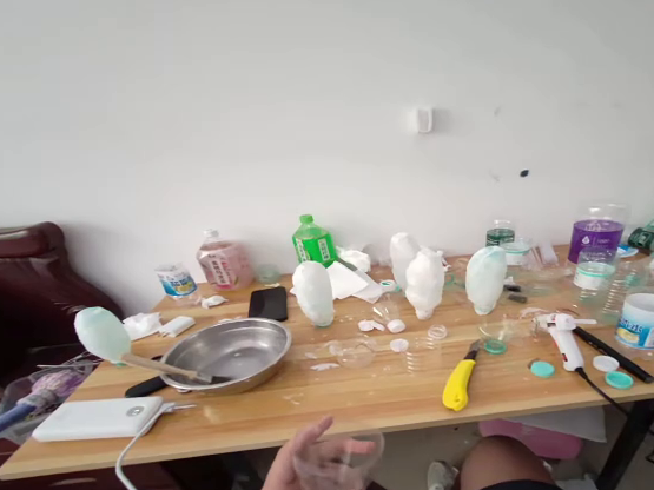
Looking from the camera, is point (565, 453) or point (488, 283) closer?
point (488, 283)

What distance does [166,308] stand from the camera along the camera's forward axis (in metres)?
0.877

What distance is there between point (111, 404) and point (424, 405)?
443 millimetres

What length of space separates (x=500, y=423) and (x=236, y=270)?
831 millimetres

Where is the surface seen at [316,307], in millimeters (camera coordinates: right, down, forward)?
(-18, 151, 672)

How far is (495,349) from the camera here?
0.547m

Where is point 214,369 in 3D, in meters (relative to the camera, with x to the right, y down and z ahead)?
(-0.186, 0.279, 0.639)

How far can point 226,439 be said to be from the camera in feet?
1.583

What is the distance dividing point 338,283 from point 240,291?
0.251 metres

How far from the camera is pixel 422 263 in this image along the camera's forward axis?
2.022 feet

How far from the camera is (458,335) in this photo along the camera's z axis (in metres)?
0.606

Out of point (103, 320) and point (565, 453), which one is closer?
point (103, 320)

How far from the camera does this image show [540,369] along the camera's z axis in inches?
19.35

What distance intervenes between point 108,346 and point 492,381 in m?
0.612

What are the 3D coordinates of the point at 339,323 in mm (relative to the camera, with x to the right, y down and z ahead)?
(26, 203, 712)

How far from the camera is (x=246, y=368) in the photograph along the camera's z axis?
2.077 feet

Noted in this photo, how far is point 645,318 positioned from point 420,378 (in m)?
0.333

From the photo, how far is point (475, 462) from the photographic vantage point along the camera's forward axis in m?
0.549

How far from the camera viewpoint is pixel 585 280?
1.999ft

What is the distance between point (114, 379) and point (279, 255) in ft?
1.595
